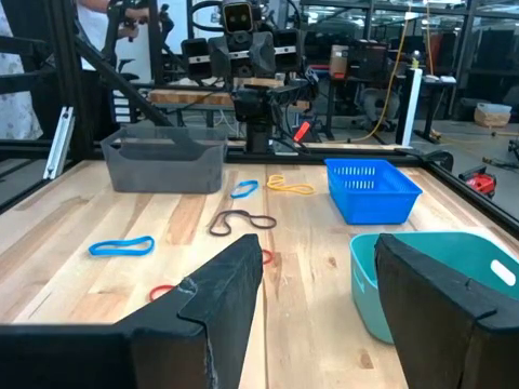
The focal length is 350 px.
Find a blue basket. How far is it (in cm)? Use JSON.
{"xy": [374, 195], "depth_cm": 47.9}
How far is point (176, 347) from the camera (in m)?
0.044
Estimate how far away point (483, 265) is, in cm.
36.2
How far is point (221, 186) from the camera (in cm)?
60.7
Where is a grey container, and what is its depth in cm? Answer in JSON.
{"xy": [165, 160], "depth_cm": 55.5}
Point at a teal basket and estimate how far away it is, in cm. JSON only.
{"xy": [463, 250], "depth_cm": 37.5}
